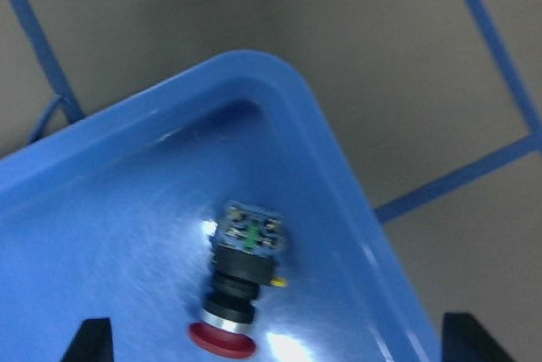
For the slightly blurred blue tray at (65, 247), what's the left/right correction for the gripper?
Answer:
4.0 in left
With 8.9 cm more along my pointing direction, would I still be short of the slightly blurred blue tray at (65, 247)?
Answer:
yep
